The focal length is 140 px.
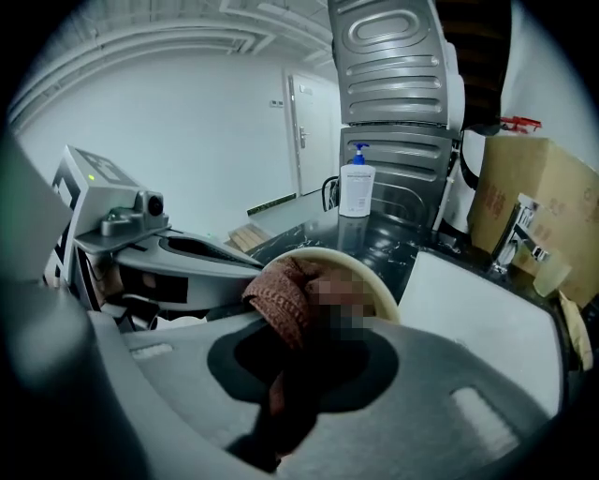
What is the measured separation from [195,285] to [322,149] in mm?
2890

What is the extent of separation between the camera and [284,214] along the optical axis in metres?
2.063

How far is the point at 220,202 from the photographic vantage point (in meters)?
1.691

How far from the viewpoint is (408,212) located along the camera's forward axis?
0.554 metres

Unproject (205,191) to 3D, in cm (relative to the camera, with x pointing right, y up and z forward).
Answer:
(-119.9, 55.2, 151.3)

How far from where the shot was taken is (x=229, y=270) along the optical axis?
89 mm

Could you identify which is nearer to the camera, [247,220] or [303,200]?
[247,220]

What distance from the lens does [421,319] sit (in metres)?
0.147

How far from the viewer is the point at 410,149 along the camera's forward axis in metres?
0.432

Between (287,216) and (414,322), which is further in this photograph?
(287,216)

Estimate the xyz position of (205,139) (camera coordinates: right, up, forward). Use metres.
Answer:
(-1.127, 1.131, 1.266)

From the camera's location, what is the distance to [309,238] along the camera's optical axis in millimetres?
324

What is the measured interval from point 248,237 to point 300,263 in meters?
1.716

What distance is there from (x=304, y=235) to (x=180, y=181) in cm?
181.1

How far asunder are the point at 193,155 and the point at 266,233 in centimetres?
129.6

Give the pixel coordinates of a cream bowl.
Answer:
[376, 288]

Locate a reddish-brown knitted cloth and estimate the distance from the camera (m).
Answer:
[282, 299], 0.085 m

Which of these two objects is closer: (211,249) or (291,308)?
(291,308)

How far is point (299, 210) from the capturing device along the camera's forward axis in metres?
2.122
